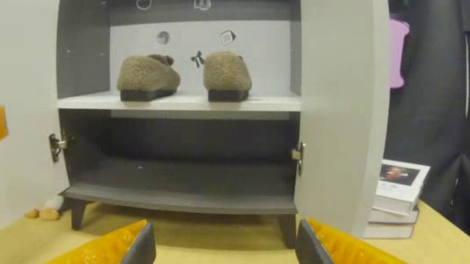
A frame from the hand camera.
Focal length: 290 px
the brown fuzzy shoe at <226, 68> - width ... 0.071 m
the brown fuzzy shoe at <226, 68> camera depth ... 0.423 m
